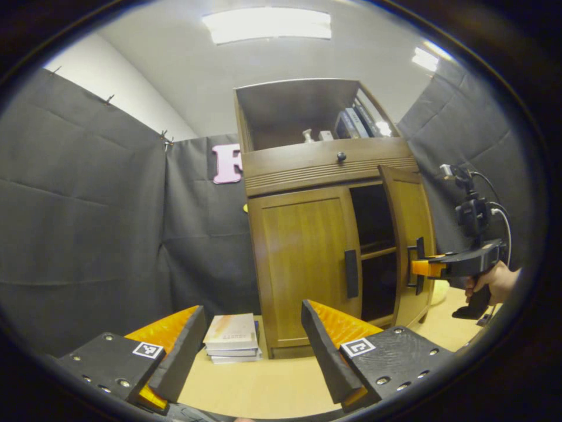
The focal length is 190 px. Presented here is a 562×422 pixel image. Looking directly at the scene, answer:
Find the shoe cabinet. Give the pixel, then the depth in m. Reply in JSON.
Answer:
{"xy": [322, 234], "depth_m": 0.418}

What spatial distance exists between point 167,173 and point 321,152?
991mm

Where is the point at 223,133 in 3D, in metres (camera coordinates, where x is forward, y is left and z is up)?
(1.193, 0.389, 0.631)

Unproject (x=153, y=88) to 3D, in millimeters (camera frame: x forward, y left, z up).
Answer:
(1128, 1165, 1403)

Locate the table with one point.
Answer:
(257,387)

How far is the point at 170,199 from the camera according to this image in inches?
37.71

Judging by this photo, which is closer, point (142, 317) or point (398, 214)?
point (398, 214)

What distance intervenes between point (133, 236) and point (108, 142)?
61.8 centimetres

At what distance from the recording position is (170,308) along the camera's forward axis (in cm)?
75.3

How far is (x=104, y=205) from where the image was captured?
566 mm

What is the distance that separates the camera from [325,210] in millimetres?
425

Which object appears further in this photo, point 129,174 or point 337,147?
point 129,174

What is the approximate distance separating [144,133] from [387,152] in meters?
1.365

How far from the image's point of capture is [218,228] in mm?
955

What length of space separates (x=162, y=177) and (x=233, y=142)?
547 millimetres

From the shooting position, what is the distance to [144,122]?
973 millimetres

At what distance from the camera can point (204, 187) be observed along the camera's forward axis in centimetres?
101.5

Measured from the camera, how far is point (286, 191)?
443mm

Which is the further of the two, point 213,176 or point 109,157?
point 213,176
